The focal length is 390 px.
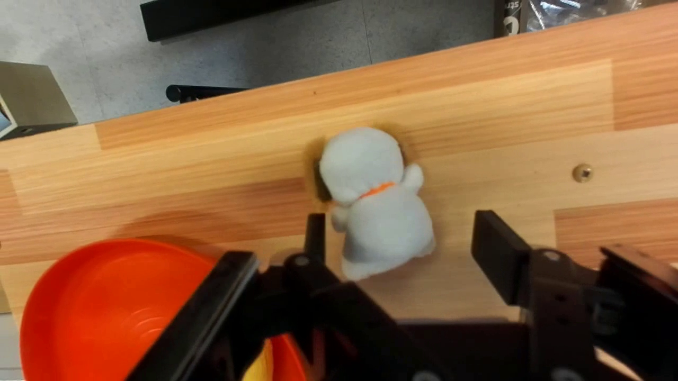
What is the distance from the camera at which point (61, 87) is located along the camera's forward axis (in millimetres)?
877

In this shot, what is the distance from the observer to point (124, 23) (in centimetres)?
81.1

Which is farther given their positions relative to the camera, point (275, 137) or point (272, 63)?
point (272, 63)

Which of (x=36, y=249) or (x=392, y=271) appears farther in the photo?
(x=36, y=249)

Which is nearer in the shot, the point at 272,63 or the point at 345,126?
the point at 345,126

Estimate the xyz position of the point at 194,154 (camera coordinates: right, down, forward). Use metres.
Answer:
(-0.077, -0.020, 0.206)

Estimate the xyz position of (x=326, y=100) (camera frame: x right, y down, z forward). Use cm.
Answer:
(-0.6, -4.4, 18.6)

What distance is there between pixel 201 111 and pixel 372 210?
0.106m

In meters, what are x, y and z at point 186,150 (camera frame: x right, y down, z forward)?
(-0.081, -0.022, 0.207)

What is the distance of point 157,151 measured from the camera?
21.0cm

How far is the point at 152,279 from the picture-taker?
226 millimetres

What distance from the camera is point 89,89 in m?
0.865

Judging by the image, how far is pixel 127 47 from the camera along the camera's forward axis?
82.3 cm

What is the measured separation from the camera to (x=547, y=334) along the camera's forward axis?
0.254ft

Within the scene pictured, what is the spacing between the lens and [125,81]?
0.844 m

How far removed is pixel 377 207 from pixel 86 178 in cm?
17.4

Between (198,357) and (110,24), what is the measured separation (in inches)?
37.36

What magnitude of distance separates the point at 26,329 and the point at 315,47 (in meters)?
0.642

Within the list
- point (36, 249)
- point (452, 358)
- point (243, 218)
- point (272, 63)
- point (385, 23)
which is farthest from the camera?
point (272, 63)

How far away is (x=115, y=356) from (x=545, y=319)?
257 millimetres

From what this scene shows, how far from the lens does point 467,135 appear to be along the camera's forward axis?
0.176m

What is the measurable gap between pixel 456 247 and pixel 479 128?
5.7cm

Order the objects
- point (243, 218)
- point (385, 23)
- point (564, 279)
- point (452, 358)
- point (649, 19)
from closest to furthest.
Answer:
point (452, 358) < point (564, 279) < point (649, 19) < point (243, 218) < point (385, 23)
